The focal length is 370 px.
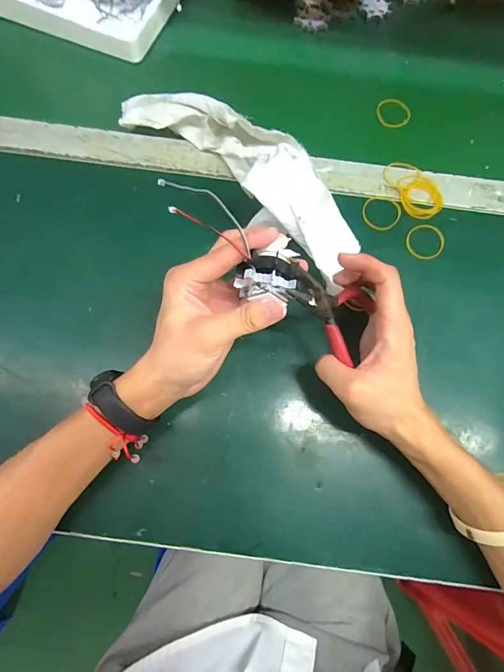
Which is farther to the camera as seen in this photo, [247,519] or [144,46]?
[144,46]

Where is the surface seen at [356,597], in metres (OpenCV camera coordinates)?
(0.126, 0.314, 0.445)

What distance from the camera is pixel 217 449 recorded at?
330mm

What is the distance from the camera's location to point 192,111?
380 millimetres

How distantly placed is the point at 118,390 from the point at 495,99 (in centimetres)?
53.8

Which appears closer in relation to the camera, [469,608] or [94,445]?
[94,445]

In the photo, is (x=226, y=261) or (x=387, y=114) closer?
(x=226, y=261)

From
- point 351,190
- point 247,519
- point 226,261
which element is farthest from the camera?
point 351,190

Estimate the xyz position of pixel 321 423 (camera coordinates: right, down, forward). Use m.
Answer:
(0.064, 0.080, 0.337)

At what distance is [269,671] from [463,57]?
29.11 inches

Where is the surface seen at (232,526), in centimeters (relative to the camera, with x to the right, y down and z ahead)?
(-1.6, 15.9, 30.9)

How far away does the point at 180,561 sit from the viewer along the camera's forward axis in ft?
1.523

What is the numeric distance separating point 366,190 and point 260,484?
1.028 ft

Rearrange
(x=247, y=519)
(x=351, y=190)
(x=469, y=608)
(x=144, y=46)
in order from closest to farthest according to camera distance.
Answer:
(x=247, y=519) → (x=351, y=190) → (x=144, y=46) → (x=469, y=608)

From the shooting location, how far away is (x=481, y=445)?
0.333 m

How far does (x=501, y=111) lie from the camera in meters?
0.443

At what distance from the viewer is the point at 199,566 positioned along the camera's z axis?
450 millimetres

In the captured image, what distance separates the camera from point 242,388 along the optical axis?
0.340 m

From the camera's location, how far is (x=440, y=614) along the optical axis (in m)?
0.767

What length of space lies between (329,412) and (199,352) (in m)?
0.151

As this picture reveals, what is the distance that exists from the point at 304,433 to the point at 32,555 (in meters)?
0.230

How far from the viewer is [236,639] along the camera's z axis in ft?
1.277

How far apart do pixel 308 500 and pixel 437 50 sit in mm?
554
